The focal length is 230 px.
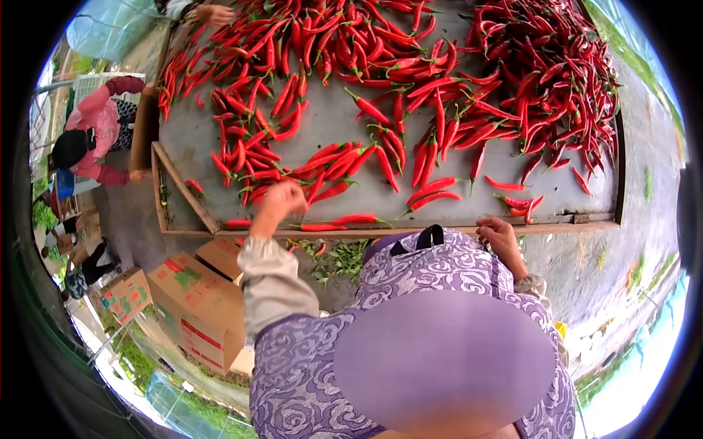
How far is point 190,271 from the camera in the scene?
925 millimetres

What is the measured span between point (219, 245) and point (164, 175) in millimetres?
602

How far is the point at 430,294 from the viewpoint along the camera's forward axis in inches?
9.13

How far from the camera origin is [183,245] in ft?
5.483

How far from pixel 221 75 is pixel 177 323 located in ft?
3.814

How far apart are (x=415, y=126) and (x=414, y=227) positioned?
26.2 centimetres

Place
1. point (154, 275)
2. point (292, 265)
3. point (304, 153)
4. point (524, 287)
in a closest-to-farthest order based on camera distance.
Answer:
point (524, 287) < point (292, 265) < point (304, 153) < point (154, 275)

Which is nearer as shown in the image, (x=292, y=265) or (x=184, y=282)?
(x=292, y=265)

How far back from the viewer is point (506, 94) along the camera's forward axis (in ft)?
1.386

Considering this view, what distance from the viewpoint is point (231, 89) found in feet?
1.766

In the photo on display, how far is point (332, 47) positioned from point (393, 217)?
0.497 meters

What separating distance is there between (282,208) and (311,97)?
32.6cm

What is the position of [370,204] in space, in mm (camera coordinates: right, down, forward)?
(45, -41, 576)

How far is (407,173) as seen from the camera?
21.10 inches

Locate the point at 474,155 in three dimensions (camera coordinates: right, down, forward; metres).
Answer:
(0.305, -0.165, 0.492)

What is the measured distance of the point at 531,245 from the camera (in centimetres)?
126.1

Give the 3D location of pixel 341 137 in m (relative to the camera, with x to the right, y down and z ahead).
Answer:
(-0.031, -0.214, 0.552)

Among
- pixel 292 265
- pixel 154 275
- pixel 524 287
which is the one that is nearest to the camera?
pixel 524 287

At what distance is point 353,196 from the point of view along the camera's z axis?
575 mm

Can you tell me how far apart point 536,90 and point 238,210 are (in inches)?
37.21

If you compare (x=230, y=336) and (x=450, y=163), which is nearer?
(x=450, y=163)

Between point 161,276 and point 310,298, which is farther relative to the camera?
point 161,276

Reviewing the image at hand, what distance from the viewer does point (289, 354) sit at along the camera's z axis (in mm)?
237
